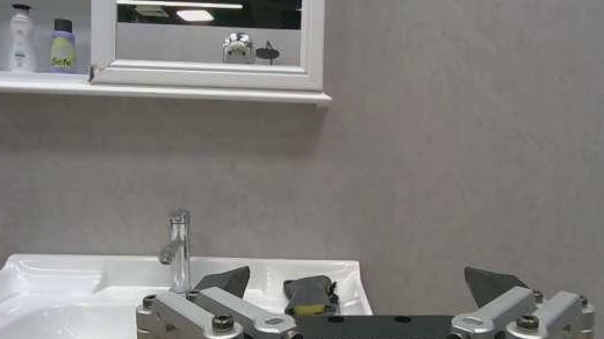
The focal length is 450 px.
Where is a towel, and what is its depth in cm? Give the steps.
Location: (311, 294)
Edges: (287, 298), (337, 294)
Apparent size = √((337 − 287)² + (298 − 294)²) = 50 px
Physical size ≈ 10.4 cm
Distance from the camera = focal length × physical size / apparent size = 450 × 10.4 / 50 = 93.6 cm
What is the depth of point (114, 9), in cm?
90.9
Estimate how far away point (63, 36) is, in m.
0.945
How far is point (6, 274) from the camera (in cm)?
97.1
